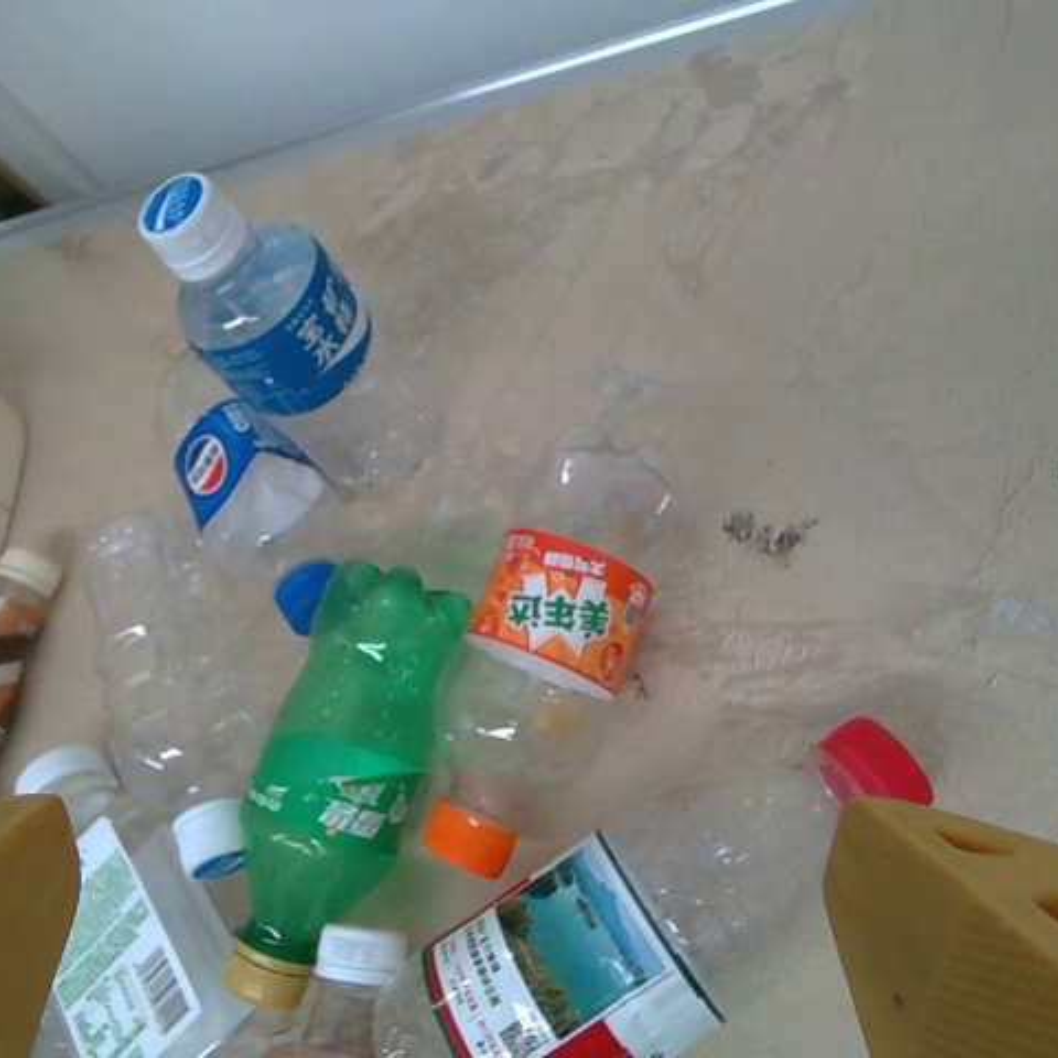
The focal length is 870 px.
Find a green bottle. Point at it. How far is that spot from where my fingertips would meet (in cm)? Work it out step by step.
Where the fingertips would meet: pixel (450, 836), depth ≈ 9.4 cm
Green bottle: pixel (340, 772), depth ≈ 30.2 cm
Ahead = object depth − fingertip depth = 30.2 − 9.4 = 20.8 cm
Right of the fingertips ≈ -3.7 cm
Down from the fingertips ≈ 5.3 cm
Total distance = √(ahead² + right² + down²) = √(20.8² + (-3.7)² + 5.3²) = 21.8 cm
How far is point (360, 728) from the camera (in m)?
0.312
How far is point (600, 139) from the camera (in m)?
0.445
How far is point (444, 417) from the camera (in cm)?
41.7
